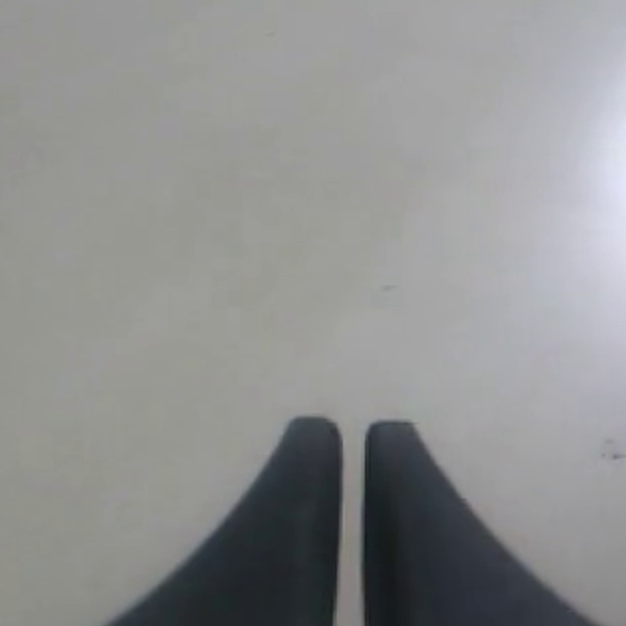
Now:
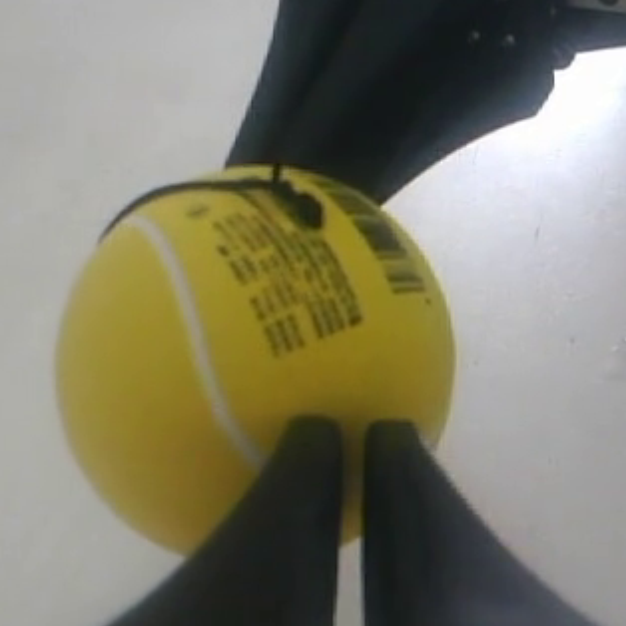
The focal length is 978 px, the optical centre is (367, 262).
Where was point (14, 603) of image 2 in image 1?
hidden
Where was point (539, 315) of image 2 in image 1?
out of view
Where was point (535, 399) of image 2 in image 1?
out of view
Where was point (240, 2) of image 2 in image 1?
[505, 118]
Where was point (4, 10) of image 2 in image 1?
[328, 102]
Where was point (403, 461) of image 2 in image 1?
on the gripper
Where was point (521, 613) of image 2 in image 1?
on the gripper
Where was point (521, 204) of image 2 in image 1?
out of view
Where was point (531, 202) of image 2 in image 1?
out of view
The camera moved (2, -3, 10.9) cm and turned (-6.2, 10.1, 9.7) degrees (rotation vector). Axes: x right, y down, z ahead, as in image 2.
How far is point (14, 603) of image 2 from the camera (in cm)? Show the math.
Match in image 1: hidden, so can't triangulate
Estimated depth ~ 24.4 cm
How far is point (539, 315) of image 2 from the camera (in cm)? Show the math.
Match in image 1: out of view, so can't triangulate
Estimated depth ~ 34.3 cm
